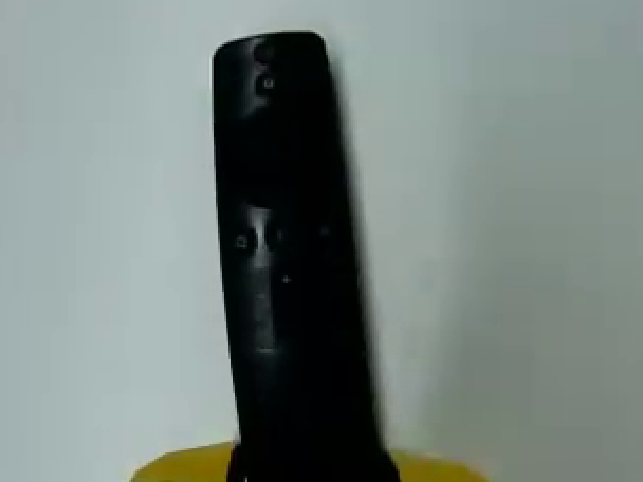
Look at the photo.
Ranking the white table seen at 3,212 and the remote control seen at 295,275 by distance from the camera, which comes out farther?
The white table.
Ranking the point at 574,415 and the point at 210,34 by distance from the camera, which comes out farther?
The point at 210,34.
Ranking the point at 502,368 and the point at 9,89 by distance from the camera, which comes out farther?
The point at 9,89.
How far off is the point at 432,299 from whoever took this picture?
About 0.133 m.
